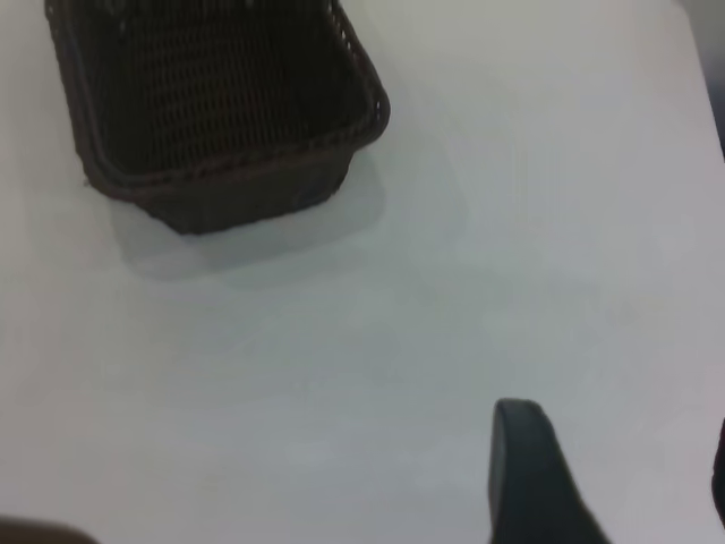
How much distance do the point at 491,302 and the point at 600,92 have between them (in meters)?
0.253

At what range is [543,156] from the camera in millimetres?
584

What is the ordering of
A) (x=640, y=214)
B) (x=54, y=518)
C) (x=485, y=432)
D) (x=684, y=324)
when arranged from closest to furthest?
(x=54, y=518), (x=485, y=432), (x=684, y=324), (x=640, y=214)

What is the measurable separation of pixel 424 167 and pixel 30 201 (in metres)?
0.305

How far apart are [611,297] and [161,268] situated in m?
0.332

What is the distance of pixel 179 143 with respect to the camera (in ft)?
1.781

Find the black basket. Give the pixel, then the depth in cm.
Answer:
[225, 183], 40.9 cm

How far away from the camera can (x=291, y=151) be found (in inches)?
16.74

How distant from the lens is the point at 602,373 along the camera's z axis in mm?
485

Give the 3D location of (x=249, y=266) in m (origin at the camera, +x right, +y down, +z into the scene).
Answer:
(-0.078, -0.008, 0.507)

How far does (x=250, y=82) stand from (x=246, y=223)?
0.138 m

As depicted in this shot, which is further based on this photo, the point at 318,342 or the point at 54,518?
the point at 318,342

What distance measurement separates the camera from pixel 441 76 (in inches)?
24.52

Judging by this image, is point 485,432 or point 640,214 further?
point 640,214

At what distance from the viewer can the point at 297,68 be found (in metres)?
0.567

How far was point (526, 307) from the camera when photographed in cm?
50.8

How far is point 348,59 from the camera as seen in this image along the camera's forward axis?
471mm

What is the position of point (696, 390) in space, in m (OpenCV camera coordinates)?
(0.237, 0.079, 0.485)
